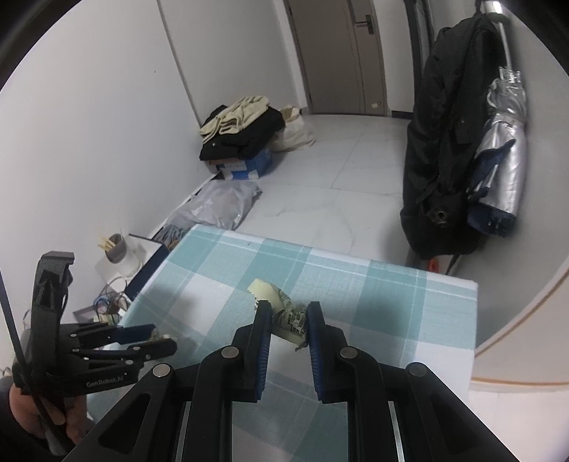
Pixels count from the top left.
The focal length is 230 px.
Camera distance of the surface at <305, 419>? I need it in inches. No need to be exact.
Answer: 6
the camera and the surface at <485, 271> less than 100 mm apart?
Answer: No
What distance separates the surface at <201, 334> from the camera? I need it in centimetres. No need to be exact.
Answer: 23
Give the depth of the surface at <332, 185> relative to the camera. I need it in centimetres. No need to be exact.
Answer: 114
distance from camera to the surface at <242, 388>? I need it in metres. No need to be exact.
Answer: 0.06
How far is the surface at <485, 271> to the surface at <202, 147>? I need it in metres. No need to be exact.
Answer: 1.38
